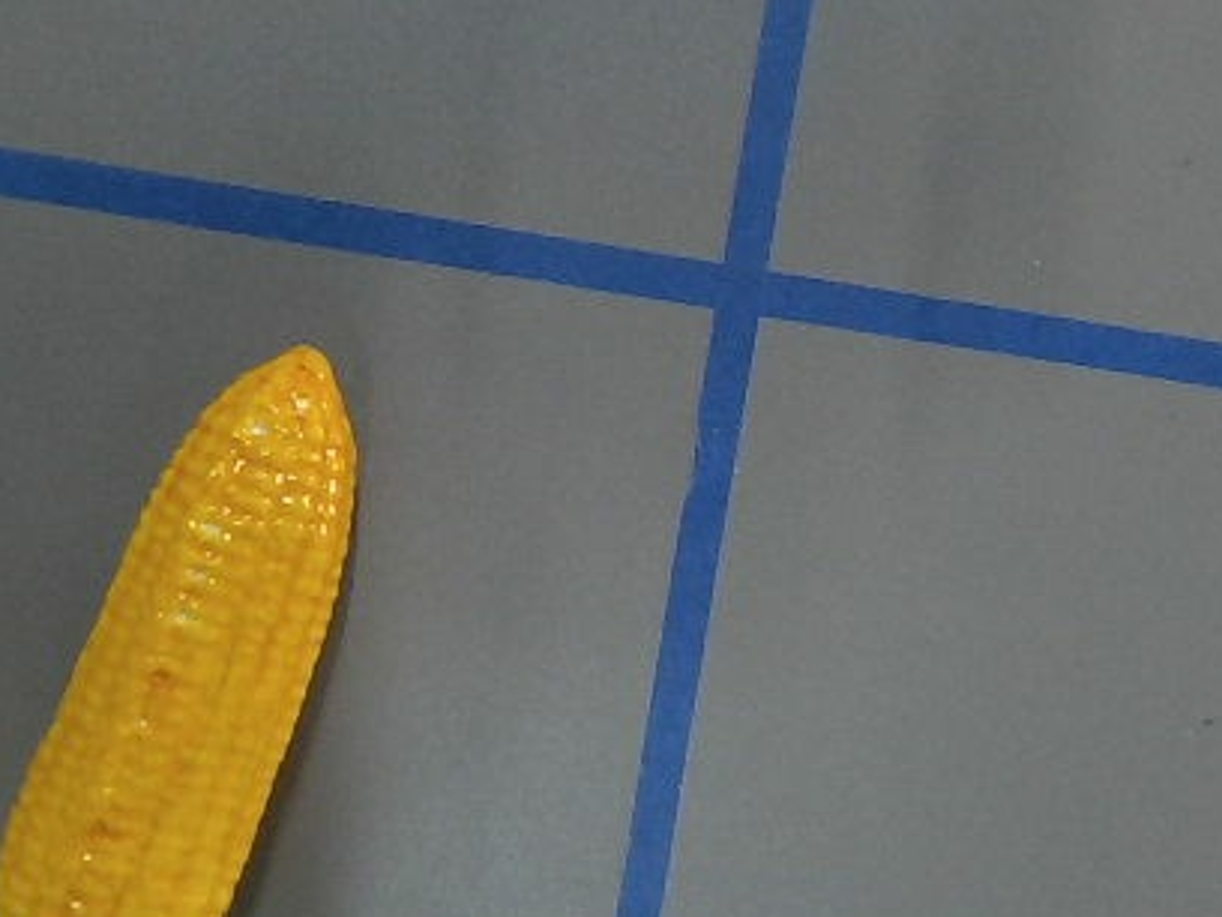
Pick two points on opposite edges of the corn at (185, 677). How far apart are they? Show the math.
Physical size ≈ 4.3 cm
Opposite edges: (88, 638), (297, 722)
Apparent size = √((297 - 88)² + (722 - 638)²) = 225 px
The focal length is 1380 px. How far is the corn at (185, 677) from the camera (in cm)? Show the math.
Depth = focal length · physical size / apparent size = 1380 · 4.3 / 225 = 26.4 cm
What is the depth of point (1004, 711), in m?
0.318
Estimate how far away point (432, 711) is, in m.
0.309
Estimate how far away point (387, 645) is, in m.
0.307
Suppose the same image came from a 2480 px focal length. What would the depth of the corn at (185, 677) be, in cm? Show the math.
Depth = focal length · physical size / apparent size = 2480 · 4.3 / 225 = 47.4 cm
